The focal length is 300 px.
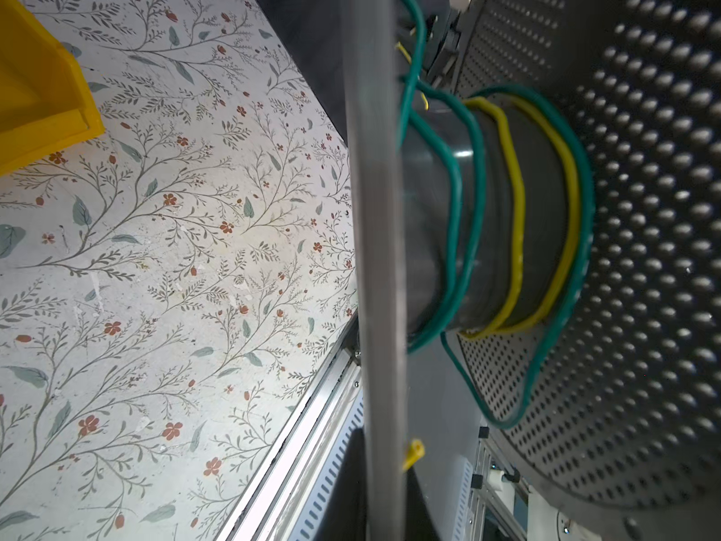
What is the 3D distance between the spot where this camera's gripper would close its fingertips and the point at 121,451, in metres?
0.352

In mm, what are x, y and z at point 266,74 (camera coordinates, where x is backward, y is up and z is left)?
(-590, 351, 179)

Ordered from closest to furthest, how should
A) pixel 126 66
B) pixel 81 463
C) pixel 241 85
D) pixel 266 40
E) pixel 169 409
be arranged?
pixel 81 463 → pixel 169 409 → pixel 126 66 → pixel 241 85 → pixel 266 40

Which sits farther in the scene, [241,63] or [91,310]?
[241,63]

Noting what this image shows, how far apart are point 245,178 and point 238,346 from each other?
9.80 inches

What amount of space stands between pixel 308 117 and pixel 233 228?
1.026 feet

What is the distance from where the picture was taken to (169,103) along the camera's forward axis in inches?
17.50

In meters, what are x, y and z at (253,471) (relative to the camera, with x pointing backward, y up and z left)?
(-0.396, -0.241, 0.137)

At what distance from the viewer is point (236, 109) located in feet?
1.711

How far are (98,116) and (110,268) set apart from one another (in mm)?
154

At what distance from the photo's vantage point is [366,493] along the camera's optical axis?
2.60 inches

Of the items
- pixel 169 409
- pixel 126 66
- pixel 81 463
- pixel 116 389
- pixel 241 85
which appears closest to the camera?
pixel 81 463

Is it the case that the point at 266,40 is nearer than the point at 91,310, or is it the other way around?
the point at 91,310

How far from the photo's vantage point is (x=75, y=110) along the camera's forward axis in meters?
0.328

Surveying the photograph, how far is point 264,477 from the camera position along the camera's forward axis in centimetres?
40.3

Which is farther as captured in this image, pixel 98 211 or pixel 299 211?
pixel 299 211

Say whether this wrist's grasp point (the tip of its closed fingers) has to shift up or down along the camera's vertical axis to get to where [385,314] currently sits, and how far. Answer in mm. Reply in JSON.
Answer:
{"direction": "up", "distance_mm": 46}

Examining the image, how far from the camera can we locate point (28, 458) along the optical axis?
276mm

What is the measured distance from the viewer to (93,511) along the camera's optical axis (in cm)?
29.3

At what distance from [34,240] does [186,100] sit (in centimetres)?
26.5

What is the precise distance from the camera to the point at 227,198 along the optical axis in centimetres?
46.9

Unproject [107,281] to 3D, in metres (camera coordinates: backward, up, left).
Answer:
(-0.345, -0.011, 0.276)

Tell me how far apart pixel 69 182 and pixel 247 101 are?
0.295m

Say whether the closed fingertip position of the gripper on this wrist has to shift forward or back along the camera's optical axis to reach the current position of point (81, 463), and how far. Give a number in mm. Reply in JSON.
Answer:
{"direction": "forward", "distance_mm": 202}

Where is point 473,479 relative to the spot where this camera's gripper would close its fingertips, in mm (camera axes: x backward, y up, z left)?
(-633, -425, -275)

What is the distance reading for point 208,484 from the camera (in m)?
0.359

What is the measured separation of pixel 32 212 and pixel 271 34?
0.528 metres
